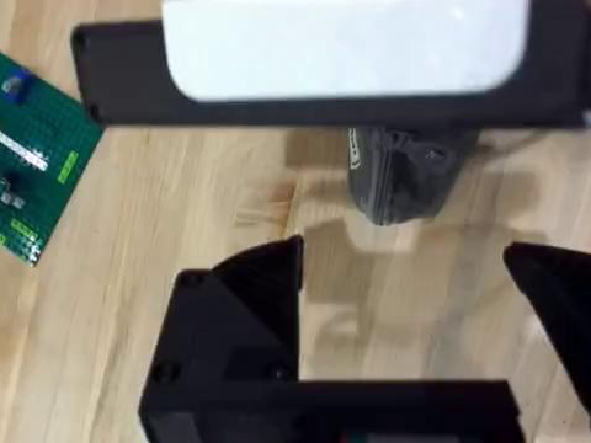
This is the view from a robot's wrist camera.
Okay, the spot at (494, 243) versus the spot at (6, 374): which one's closer to the camera?
Answer:
Between the spot at (494, 243) and the spot at (6, 374), the one more in the foreground is the spot at (494, 243).
Of the two, the spot at (85, 309) and the spot at (425, 234), which is closest to the camera?
Answer:
Of the spot at (425, 234) and the spot at (85, 309), the one nearer the lens is the spot at (425, 234).
Give me the depth of the spot at (584, 246). A rough figure will do.
Answer:
By my estimate, the spot at (584, 246) is 0.33 m from the camera.
